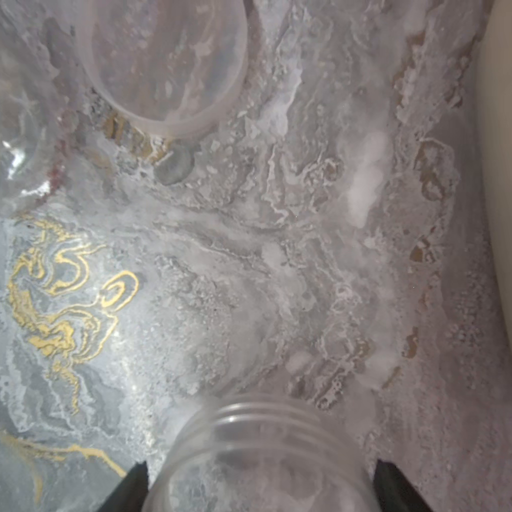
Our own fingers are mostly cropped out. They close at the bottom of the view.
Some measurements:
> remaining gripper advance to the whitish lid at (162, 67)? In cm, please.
7.7 centimetres
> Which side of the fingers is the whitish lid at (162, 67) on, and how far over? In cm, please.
3.5 centimetres to the left
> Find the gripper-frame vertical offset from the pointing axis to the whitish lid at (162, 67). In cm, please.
10.2 centimetres up
